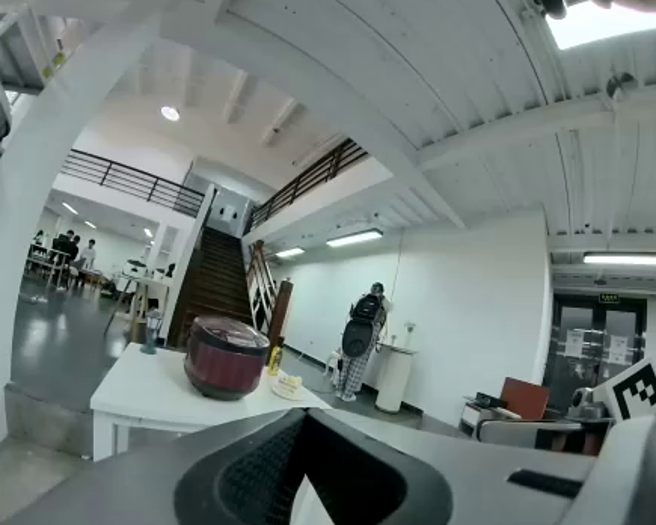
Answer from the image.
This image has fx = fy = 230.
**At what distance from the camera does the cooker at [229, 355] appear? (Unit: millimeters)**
Estimated at 567 mm.

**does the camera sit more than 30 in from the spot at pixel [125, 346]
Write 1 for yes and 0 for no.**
1

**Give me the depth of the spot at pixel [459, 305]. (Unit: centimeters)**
258.1 cm from the camera.

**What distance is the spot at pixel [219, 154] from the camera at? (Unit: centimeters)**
Approximately 681.6 cm.

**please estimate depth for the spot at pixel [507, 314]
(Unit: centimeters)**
It's about 211.9 cm away.

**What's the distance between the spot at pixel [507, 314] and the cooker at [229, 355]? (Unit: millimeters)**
About 2713 mm.

